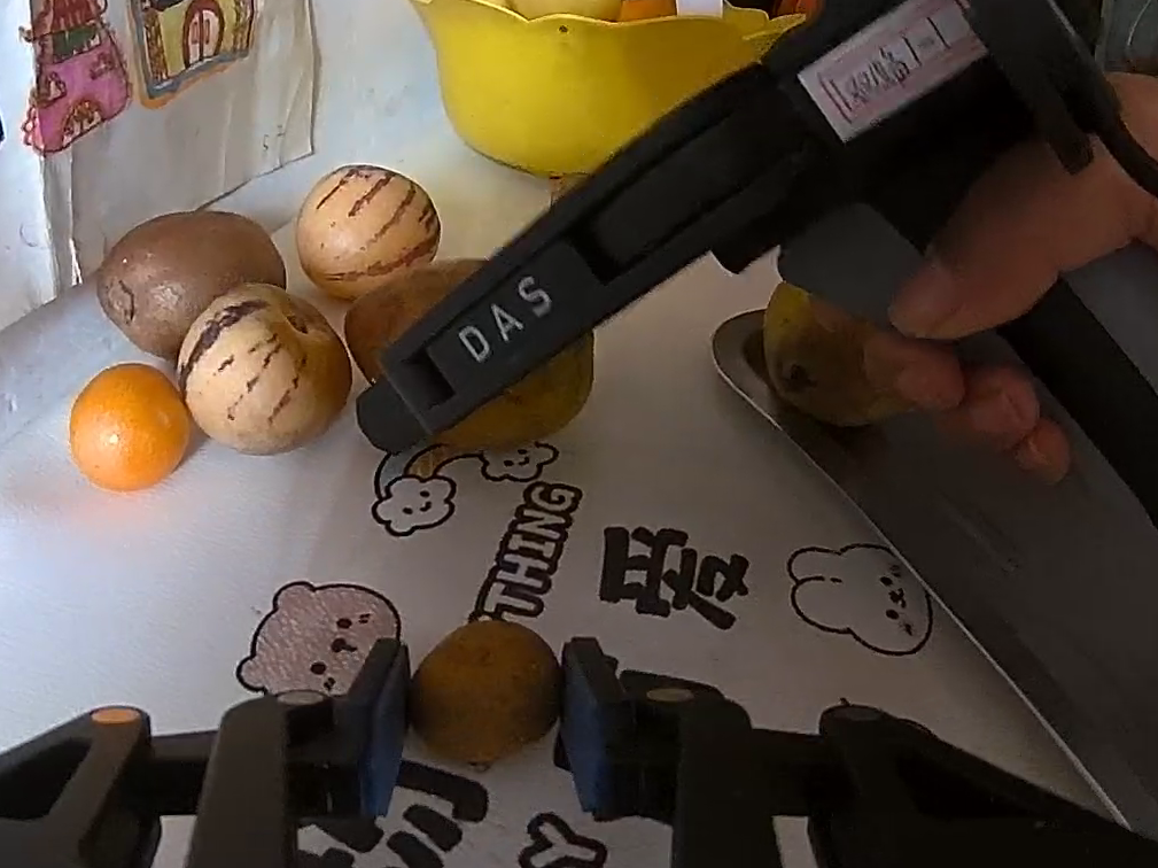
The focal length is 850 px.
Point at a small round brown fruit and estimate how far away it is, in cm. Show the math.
Location: (484, 682)
Endpoints: (470, 765), (500, 620)
Size in the image = sqrt((500 - 470)**2 + (765 - 620)**2) = 148 px
Actual size ~ 2.6 cm
Distance = focal length * actual size / size in the image = 850 * 2.6 / 148 = 14.9 cm
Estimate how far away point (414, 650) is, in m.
0.181
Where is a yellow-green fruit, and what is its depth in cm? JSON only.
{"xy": [821, 361], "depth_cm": 22.6}
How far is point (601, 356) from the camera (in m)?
0.288
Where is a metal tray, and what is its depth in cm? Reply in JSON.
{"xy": [1108, 613], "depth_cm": 18.6}
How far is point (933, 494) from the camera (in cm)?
22.8
